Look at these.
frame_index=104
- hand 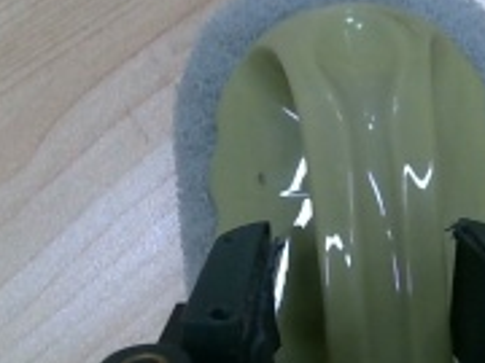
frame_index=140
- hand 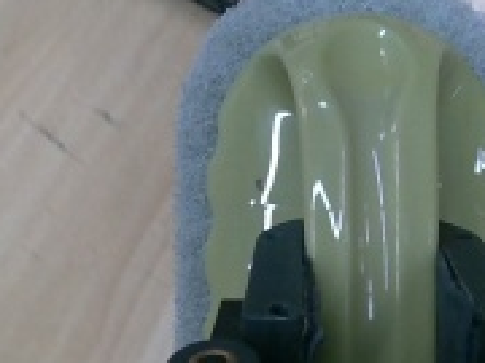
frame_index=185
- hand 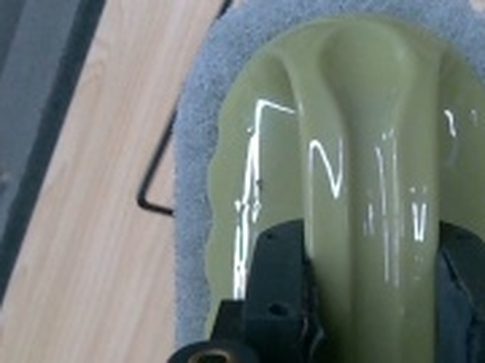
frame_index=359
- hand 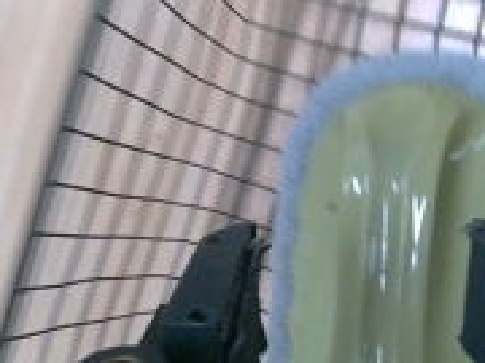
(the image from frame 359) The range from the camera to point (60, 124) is 24.5 cm.
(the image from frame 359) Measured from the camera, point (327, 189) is 14.7 cm away.
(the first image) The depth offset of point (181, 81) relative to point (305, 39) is 5.9 cm.
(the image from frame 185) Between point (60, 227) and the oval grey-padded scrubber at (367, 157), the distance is 39.6 cm.
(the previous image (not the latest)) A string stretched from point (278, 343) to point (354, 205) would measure 2.7 cm.
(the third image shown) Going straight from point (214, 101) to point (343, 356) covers 6.4 cm.
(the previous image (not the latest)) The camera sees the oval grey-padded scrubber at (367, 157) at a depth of 9.1 cm.
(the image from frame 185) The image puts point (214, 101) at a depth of 12.8 cm.
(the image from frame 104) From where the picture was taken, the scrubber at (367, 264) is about 8.7 cm away.
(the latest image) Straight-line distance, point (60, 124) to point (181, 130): 5.6 cm.
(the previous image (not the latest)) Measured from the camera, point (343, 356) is 8.7 cm away.
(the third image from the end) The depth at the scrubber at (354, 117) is 9.3 cm.
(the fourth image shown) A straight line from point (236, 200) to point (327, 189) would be 6.6 cm long.
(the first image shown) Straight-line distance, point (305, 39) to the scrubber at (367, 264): 3.8 cm.
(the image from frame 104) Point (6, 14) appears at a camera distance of 16.6 cm.
